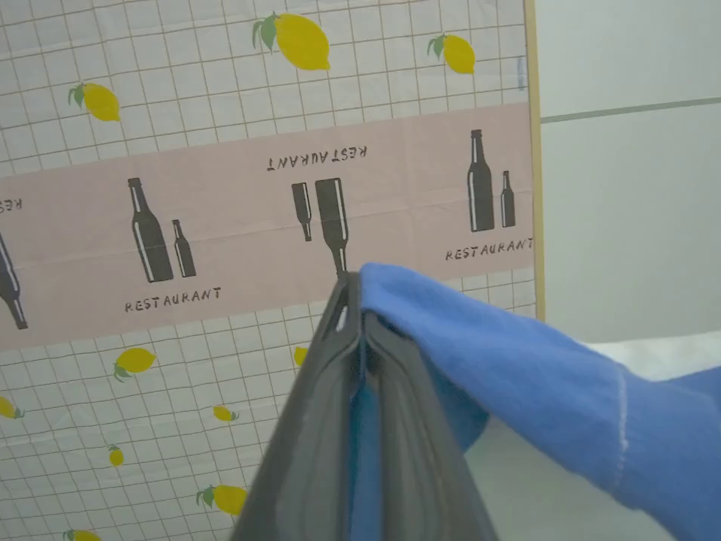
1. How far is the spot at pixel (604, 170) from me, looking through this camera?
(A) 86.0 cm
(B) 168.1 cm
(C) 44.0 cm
(A)
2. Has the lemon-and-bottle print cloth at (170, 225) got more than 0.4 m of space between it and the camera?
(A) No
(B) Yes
(B)
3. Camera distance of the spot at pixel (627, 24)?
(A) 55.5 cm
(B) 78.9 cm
(B)
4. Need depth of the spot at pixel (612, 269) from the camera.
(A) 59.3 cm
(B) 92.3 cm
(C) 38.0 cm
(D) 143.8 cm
(B)
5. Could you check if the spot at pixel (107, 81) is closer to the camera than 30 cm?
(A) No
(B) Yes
(A)
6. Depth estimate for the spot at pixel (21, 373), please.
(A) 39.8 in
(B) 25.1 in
(B)
